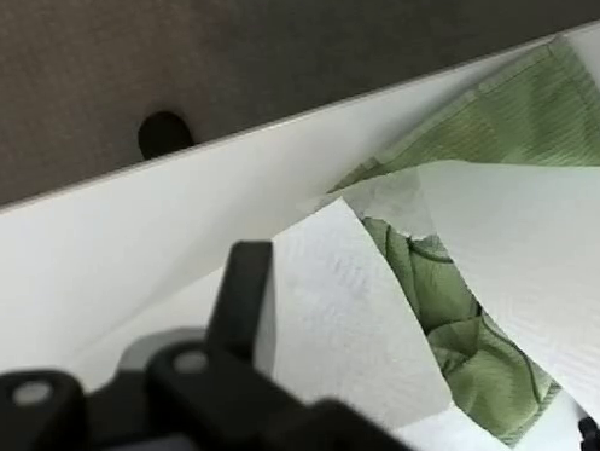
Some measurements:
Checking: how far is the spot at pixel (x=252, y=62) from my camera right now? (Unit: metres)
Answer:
1.44
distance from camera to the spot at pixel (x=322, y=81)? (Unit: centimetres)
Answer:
144
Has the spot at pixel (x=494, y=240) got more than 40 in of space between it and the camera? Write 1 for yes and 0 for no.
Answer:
0
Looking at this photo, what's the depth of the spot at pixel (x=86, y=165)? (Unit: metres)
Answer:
1.55
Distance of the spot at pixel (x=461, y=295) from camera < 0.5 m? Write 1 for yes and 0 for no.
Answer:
0
